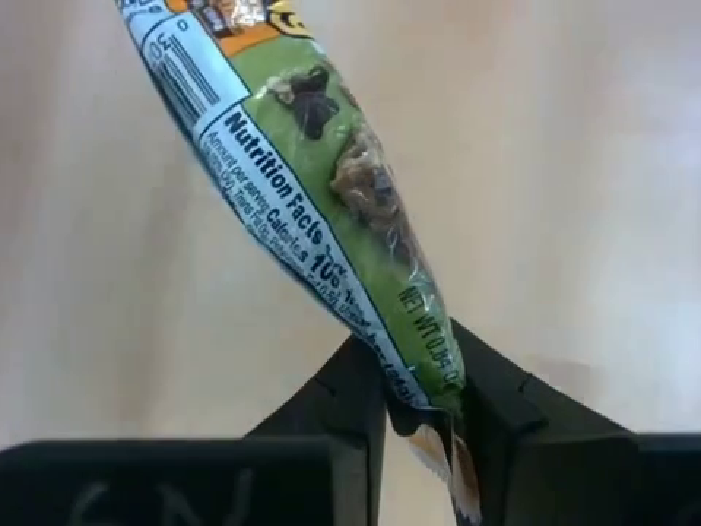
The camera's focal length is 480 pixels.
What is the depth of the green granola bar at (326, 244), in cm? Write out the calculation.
Real size ≈ 2.3 cm
Endpoints: (286, 269), (401, 199)
Apparent size = sqrt((401 - 286)^2 + (269 - 199)^2) = 135 px
Distance from the camera = focal length * real size / apparent size = 480 * 2.3 / 135 = 8.2 cm
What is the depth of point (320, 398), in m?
0.068
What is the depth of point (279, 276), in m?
0.142
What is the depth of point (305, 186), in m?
0.076
